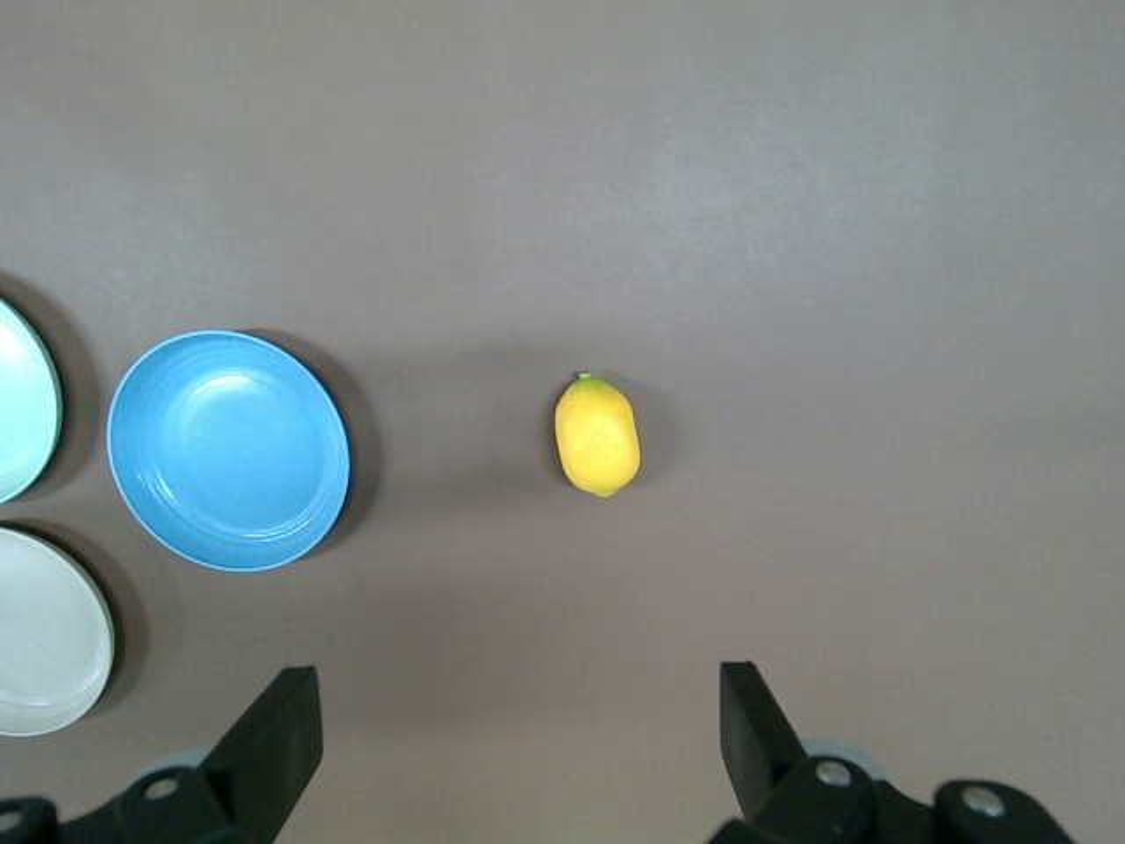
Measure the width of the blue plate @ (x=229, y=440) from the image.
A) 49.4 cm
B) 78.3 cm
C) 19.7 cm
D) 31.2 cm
C

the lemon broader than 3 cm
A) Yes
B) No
A

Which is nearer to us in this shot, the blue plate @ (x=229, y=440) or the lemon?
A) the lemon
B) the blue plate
A

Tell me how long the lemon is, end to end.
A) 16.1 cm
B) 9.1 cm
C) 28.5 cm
B

